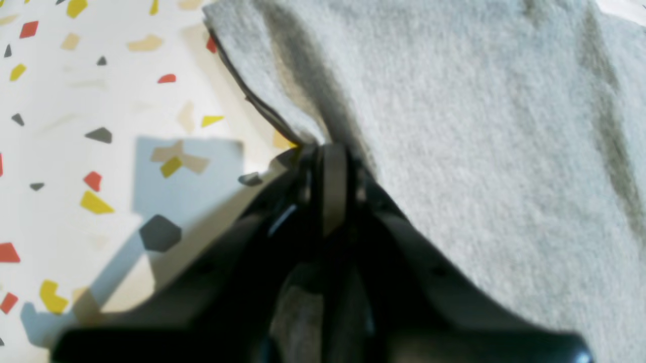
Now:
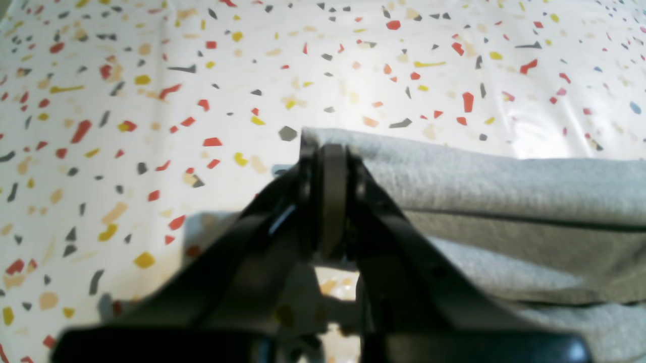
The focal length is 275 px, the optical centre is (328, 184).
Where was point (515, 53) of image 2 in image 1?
[583, 86]
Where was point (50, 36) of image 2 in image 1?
out of view
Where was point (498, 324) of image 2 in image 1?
on the gripper
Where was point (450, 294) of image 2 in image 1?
on the gripper
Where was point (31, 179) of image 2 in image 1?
out of view
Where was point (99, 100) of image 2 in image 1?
out of view
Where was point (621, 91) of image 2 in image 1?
out of view
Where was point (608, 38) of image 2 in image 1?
out of view
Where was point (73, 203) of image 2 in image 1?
out of view
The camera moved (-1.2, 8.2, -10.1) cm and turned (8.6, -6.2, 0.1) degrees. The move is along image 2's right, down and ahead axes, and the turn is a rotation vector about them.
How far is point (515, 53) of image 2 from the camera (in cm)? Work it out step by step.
Same point in image 1: (583, 86)
Lens distortion: small
Corrected for the turn = (583, 86) rotated by (-8.6, 6.2, -0.1) degrees = (631, 122)
Shift in x = 631 - 515 = 116 px
Pixels from centre = 631 - 328 = 303 px
Depth = (focal length * move right - pixels from centre * move ahead) / shift = (275 * (-1.2) - 303 * (-10.1)) / 116 = (-330 - (-3060.3)) / 116 = 2730.3 / 116 = 23.5 cm
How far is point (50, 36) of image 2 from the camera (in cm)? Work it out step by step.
Same point in image 1: out of view, so can't triangulate
Depth ≈ 22.5 cm
